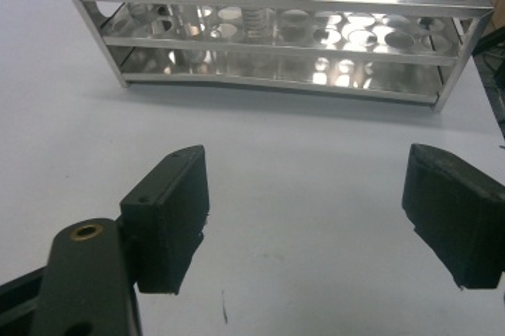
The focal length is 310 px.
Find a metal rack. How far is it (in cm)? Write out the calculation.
Location: (385, 49)
Edges: (105, 55), (469, 55)
Size in the image = 469 − 105 = 364 px
True size ≈ 24.1 cm
Depth = focal length × true size ÷ size in the image = 310 × 24.1 ÷ 364 = 20.5 cm
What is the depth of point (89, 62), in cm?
26.1
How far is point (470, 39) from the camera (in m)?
0.18
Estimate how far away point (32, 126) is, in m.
0.22
